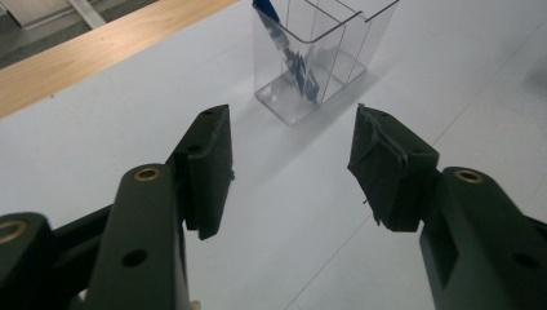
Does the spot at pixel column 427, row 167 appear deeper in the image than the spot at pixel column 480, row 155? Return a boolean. False
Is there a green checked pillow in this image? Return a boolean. False
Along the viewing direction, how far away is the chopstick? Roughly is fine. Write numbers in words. Not found
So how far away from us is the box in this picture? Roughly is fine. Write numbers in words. Twenty-one centimetres
